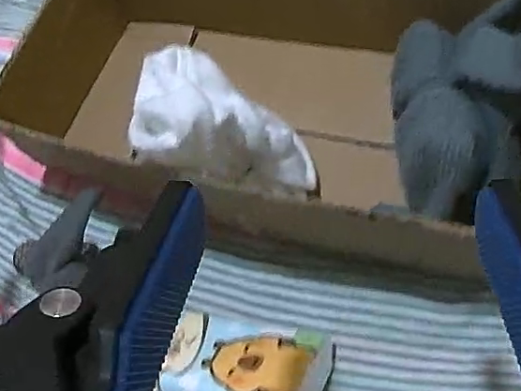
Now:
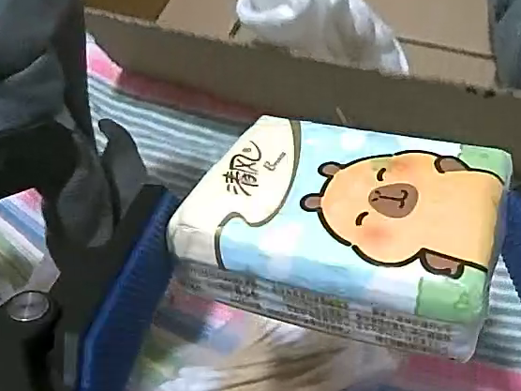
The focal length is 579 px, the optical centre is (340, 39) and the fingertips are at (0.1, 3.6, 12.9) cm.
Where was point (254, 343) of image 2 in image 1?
out of view
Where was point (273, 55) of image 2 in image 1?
[167, 175]
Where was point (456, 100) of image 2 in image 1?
[340, 221]
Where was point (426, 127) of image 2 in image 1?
[323, 237]
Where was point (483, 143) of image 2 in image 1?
[370, 263]
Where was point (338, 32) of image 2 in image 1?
[231, 146]
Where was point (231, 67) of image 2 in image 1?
[138, 179]
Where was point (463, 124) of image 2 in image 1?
[352, 239]
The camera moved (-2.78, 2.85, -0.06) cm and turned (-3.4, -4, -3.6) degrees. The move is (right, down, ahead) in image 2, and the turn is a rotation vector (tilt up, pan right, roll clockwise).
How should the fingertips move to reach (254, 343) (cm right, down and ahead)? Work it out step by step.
In image 1: out of view, so can't triangulate
Depth ≈ 18.9 cm
Right of the camera ≈ -3.1 cm
Down from the camera ≈ 11.1 cm
Offset = (right, down, depth) - fingertips = (-3.1, 11.1, 18.9) - (0.1, 3.6, 12.9) = (-3.2, 7.5, 6.0) cm
Is that point where the fingertips would close? no
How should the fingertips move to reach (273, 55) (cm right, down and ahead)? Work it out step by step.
In image 1: (167, 175)
Lens distortion: too large to triangulate
Depth ≈ 21.0 cm
Right of the camera = (x - centre x) × depth / focal length = (273 - 340) × 21.0 / 579 = -2.4 cm
Down from the camera = (y - centre y) × depth / focal length = (55 - 39) × 21.0 / 579 = 0.6 cm
Offset = (right, down, depth) - fingertips = (-2.4, 0.6, 21.0) - (0.1, 3.6, 12.9) = (-2.5, -3.0, 8.1) cm
Is that point where the fingertips would close? no
